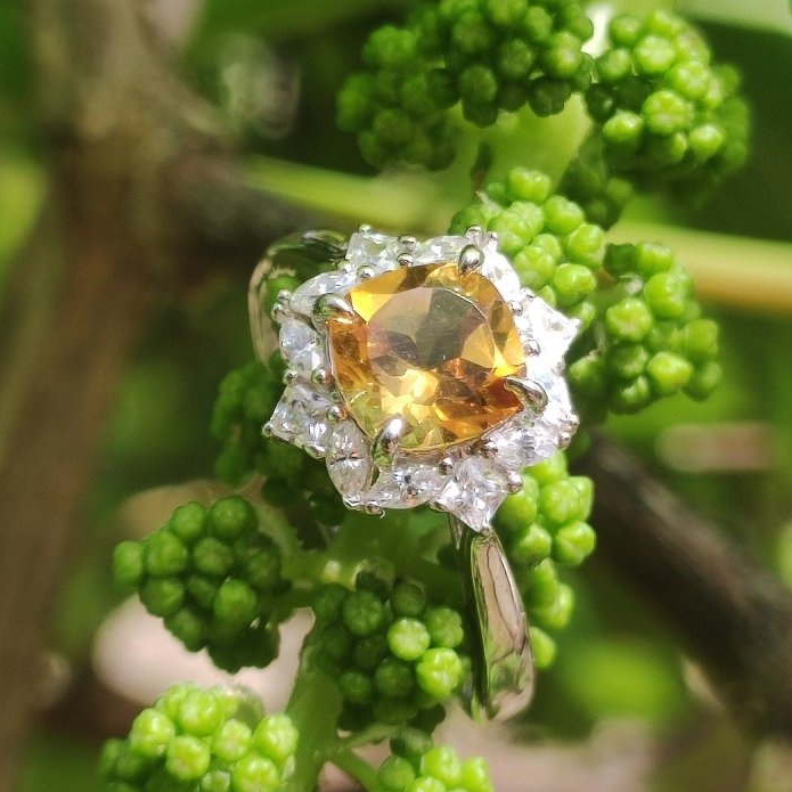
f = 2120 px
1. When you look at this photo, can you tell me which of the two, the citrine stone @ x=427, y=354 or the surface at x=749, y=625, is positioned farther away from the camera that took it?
Out of the citrine stone @ x=427, y=354 and the surface at x=749, y=625, the one further from the camera is the surface at x=749, y=625.
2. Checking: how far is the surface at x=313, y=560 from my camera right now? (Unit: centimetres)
The image puts the surface at x=313, y=560 at a depth of 8.6 centimetres.
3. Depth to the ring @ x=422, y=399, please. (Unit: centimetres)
The camera sees the ring @ x=422, y=399 at a depth of 8.5 centimetres.
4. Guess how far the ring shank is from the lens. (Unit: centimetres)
From where the picture was taken, the ring shank is about 8.0 centimetres away.
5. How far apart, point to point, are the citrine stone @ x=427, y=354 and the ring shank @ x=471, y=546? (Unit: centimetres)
Going straight from the citrine stone @ x=427, y=354 to the ring shank @ x=471, y=546 covers 0.8 centimetres.
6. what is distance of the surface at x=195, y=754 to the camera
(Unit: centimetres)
In this image, the depth of the surface at x=195, y=754 is roughly 8.0 centimetres.
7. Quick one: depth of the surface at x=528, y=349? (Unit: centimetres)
Relative to the camera, the surface at x=528, y=349 sits at a depth of 8.2 centimetres.
